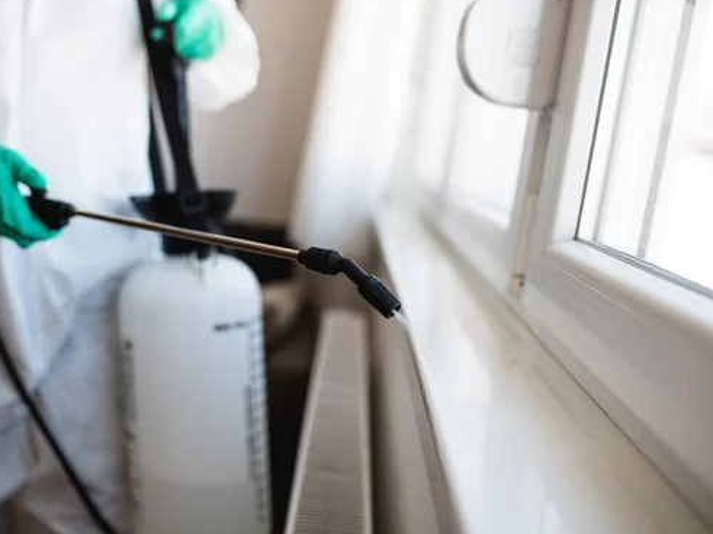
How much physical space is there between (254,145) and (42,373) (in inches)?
34.1

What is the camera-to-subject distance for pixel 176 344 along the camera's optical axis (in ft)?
2.48

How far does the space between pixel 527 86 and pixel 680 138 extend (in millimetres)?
115

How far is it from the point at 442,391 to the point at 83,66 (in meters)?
0.63

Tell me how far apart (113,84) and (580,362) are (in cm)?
67

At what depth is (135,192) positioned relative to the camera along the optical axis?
799mm

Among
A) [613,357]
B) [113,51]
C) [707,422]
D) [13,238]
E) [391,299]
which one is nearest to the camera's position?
[707,422]

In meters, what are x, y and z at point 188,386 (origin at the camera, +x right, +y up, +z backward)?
(-0.23, -0.16, -0.77)

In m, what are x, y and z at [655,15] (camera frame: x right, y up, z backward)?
(0.21, 0.18, -0.41)

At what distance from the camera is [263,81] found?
1149 millimetres

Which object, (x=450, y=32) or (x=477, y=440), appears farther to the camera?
(x=450, y=32)

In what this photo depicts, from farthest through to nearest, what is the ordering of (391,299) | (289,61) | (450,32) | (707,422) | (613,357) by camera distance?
(289,61) → (450,32) → (391,299) → (613,357) → (707,422)

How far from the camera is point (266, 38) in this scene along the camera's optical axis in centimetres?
113

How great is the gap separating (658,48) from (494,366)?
0.85 feet

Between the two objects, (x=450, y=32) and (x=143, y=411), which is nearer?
(x=143, y=411)

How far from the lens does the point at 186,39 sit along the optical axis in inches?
28.8

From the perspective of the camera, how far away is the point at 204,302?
0.75m

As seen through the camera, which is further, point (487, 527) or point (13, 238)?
point (13, 238)

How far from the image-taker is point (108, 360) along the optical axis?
83 cm

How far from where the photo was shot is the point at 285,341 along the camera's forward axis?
1.30m

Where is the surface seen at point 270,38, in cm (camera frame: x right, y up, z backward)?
(-18, 48, -120)

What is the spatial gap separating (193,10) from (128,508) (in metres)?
0.73

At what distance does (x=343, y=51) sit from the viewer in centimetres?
117
